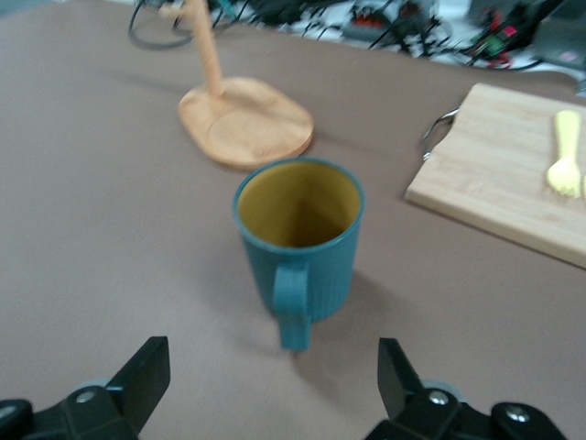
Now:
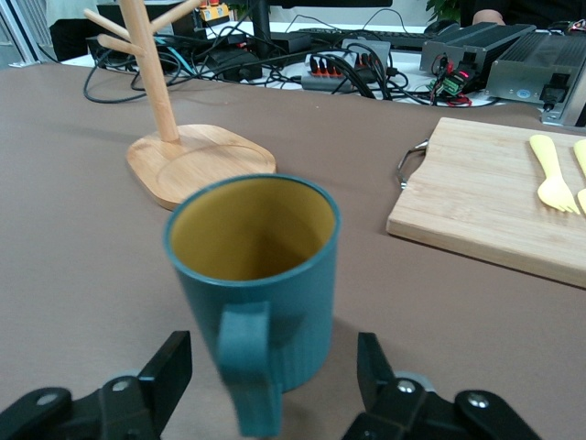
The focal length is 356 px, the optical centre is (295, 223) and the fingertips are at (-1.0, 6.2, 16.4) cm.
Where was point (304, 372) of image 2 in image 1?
[327, 310]
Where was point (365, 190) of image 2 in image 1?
[392, 157]
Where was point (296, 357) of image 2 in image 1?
[323, 299]
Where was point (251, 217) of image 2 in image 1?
[294, 190]
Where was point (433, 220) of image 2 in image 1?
[447, 192]
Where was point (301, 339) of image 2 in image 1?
[328, 288]
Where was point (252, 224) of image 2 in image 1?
[294, 195]
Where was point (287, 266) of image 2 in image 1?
[320, 228]
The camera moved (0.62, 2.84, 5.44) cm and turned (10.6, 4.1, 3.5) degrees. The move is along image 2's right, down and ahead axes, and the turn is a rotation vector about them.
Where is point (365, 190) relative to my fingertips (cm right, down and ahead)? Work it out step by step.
In image 1: (392, 157)
Lens distortion: small
Without the rotation = (392, 157) rotated by (-10.6, -4.1, -3.5) degrees = (362, 219)
Parallax in y = 219 - 190 = 29 px
Pixels from centre = 219 - 223 = -4 px
Depth = (focal length * move down - pixels from centre * move ahead) / parallax = (356 * 2.84 - (-4) * 5.44) / 29 = (1011.04 - (-21.76)) / 29 = 1032.8 / 29 = 35.6 cm
Right of the camera = (x - centre x) * depth / focal length = (365 - 295) * 35.6 / 356 = 7.0 cm
Down from the camera = (y - centre y) * depth / focal length = (190 - 223) * 35.6 / 356 = -3.3 cm
From the fingertips = (right, down, depth) - fingertips = (7.0, -3.3, 35.6) - (-1.0, 6.2, 16.4) = (8.0, -9.5, 19.2) cm
Between the fingers? no
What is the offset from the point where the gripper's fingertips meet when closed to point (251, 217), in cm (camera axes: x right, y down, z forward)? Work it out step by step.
In image 1: (294, 190)
Lens distortion: small
Without the rotation = (294, 190) rotated by (-10.6, -4.1, -3.5) degrees = (268, 257)
Parallax in y = 257 - 217 = 40 px
Pixels from centre = 257 - 223 = 34 px
Depth = (focal length * move down - pixels from centre * move ahead) / parallax = (356 * 2.84 - 34 * 5.44) / 40 = (1011.04 - 184.96) / 40 = 826.08 / 40 = 20.7 cm
Right of the camera = (x - centre x) * depth / focal length = (251 - 295) * 20.7 / 356 = -2.6 cm
Down from the camera = (y - centre y) * depth / focal length = (217 - 223) * 20.7 / 356 = -0.3 cm
From the fingertips = (right, down, depth) - fingertips = (-2.6, -0.3, 20.7) - (-1.0, 6.2, 16.4) = (-1.6, -6.5, 4.3) cm
Between the fingers? no
